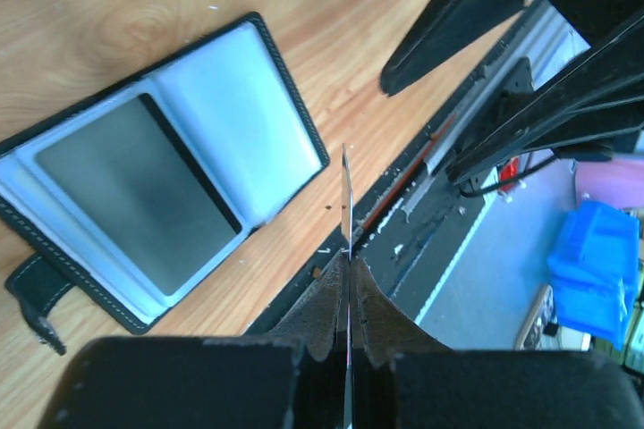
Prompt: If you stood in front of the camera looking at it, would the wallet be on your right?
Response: yes

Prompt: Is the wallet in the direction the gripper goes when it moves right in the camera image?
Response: no

